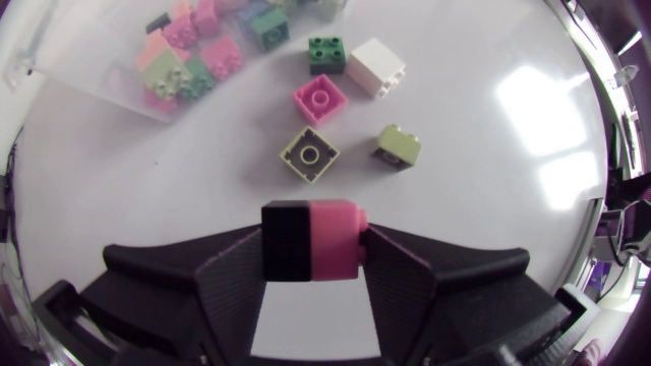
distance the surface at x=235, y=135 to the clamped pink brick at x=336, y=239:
14.0 cm
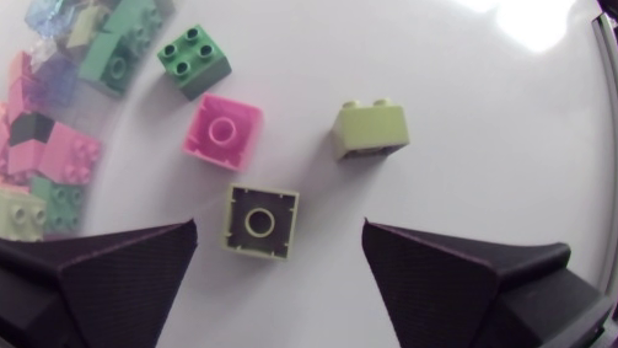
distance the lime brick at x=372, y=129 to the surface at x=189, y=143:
8.7 cm
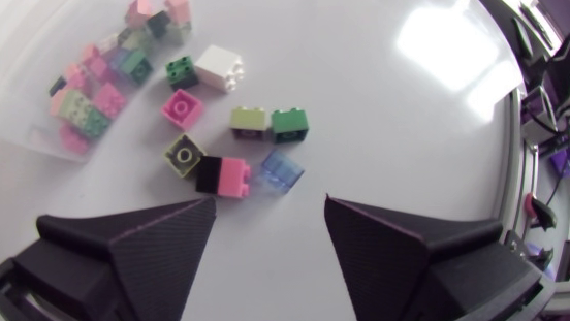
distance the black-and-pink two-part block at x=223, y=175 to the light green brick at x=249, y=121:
5.3 cm
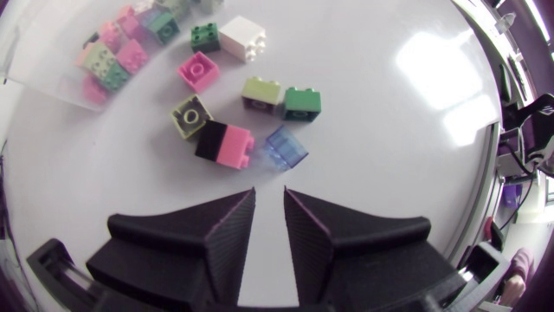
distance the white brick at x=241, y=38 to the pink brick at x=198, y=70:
5.4 cm
